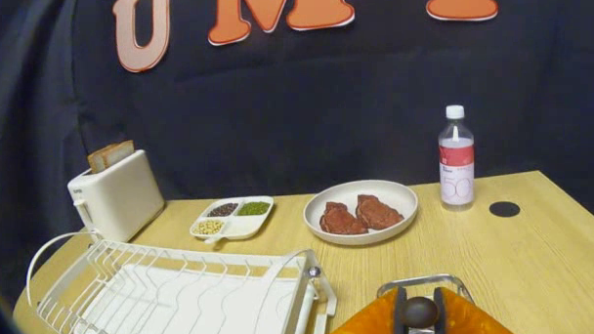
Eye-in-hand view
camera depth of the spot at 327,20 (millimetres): 580
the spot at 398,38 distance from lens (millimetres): 553
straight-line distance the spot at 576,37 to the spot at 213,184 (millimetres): 934
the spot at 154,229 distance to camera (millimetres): 599
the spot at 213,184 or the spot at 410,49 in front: spot at 410,49
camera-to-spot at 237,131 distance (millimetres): 729
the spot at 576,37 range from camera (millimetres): 417
